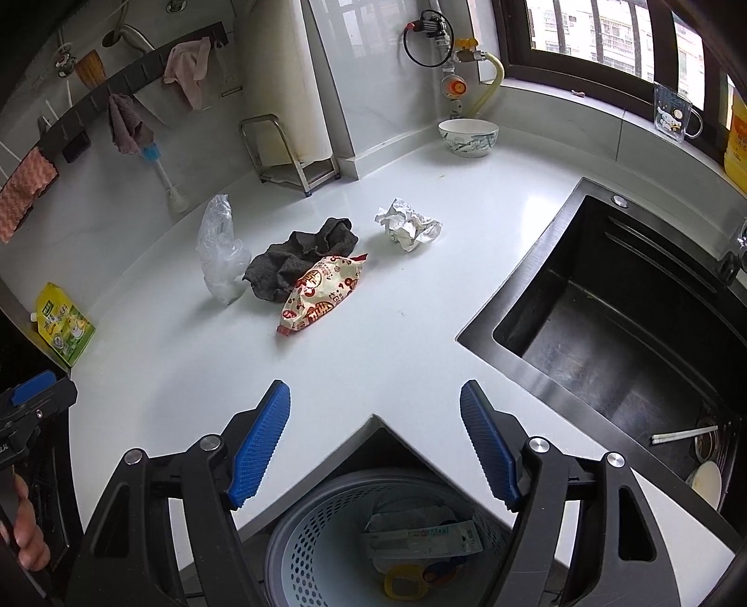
**Question:** Which is the more faraway one, the bowl at (468, 137) or the dark cloth at (299, 259)?
**Answer:** the bowl

**Question:** Farther one, the grey perforated bin at (322, 537) or the metal rack at (290, 154)?
**Answer:** the metal rack

**Question:** is the crumpled paper ball at (409, 224) thinner than 0.1 m across
Reply YES or NO.
**Answer:** YES

**Question:** Kindly provide the distance between the crumpled paper ball at (409, 224) and the red-and-cream snack wrapper at (322, 292).
**Answer:** approximately 0.123 m

